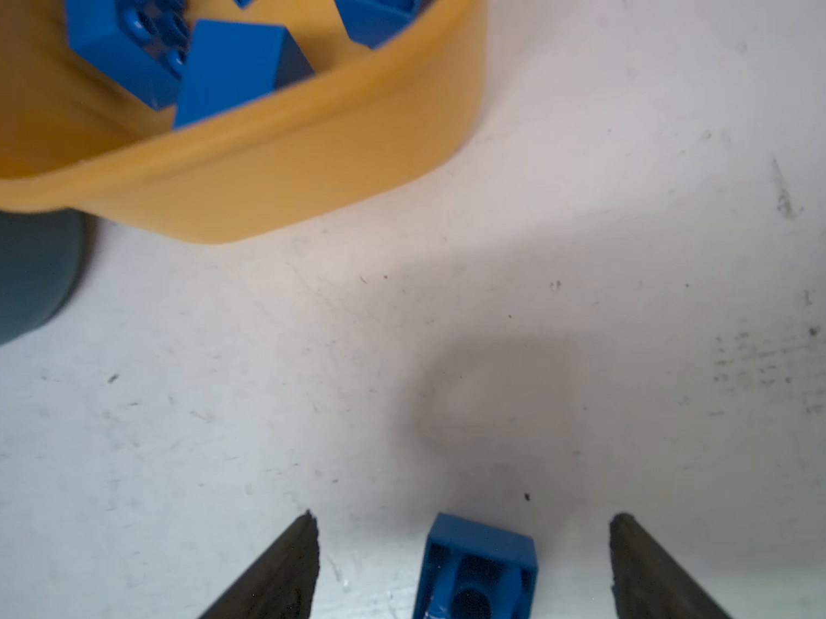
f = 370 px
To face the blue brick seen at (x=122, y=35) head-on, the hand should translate 116 millimeters to the left and 113 millimeters up.
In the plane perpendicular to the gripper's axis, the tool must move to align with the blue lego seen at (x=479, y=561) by 5 millimeters to the right and 19 millimeters down.
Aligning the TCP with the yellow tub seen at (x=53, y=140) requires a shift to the left.
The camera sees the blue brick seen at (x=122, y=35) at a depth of 126 millimeters.
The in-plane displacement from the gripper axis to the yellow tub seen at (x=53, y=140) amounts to 132 millimeters to the left and 83 millimeters up.
